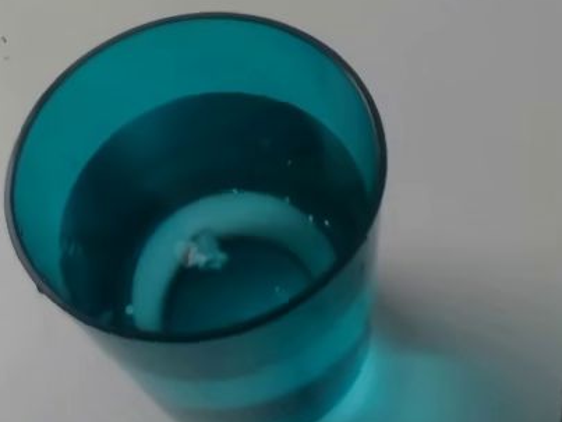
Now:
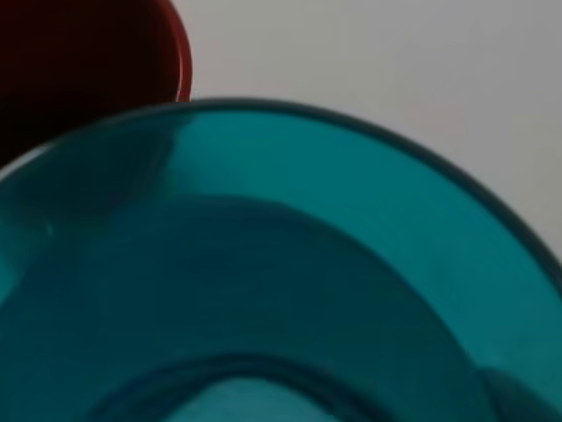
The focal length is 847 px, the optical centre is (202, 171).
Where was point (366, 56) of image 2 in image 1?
out of view
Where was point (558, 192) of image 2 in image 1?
out of view
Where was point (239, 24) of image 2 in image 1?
out of view
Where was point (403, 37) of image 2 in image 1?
out of view
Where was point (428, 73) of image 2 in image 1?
out of view
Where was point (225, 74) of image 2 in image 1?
out of view
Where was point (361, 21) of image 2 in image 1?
out of view
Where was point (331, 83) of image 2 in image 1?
out of view
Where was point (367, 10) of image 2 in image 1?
out of view
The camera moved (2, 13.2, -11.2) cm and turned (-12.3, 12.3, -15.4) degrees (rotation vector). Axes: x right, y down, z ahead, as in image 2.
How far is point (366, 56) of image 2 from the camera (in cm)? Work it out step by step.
Match in image 1: out of view, so can't triangulate
Depth: about 34.7 cm
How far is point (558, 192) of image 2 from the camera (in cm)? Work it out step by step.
Match in image 1: out of view, so can't triangulate
Depth: about 34.6 cm
